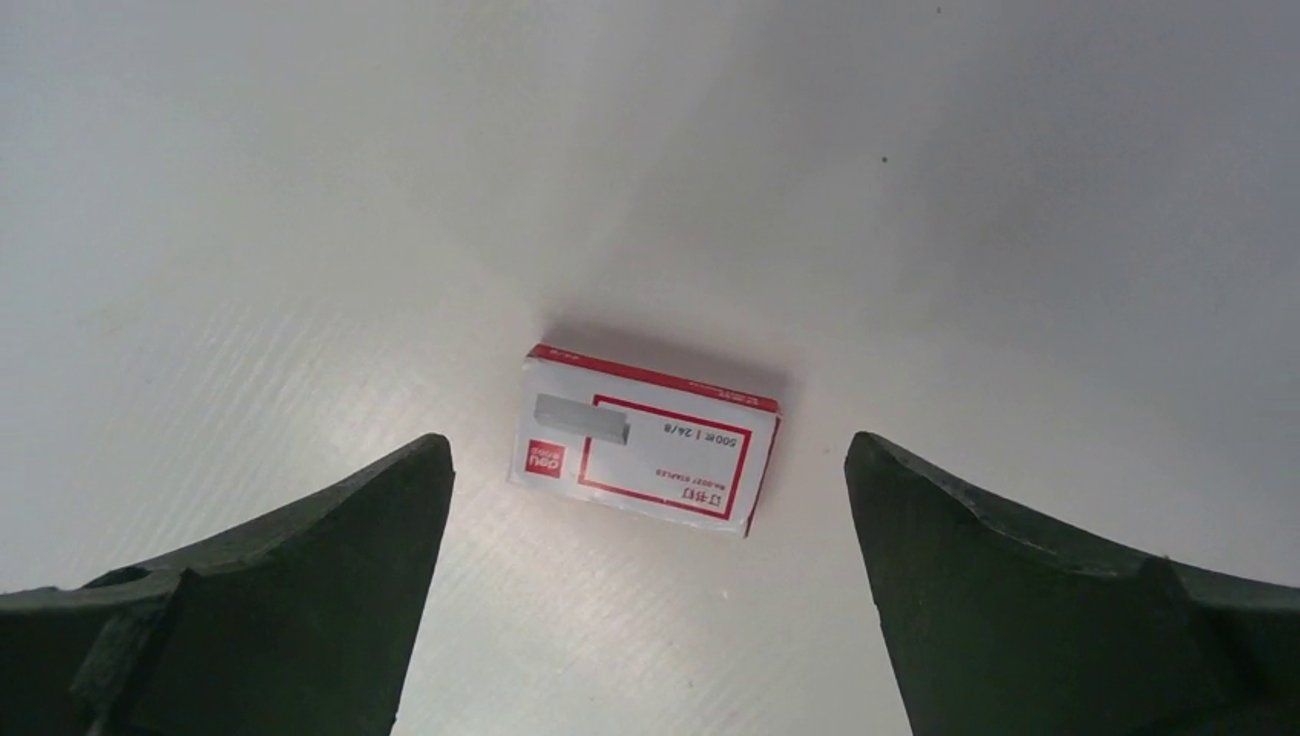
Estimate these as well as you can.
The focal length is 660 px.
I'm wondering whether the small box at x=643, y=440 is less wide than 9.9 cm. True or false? true
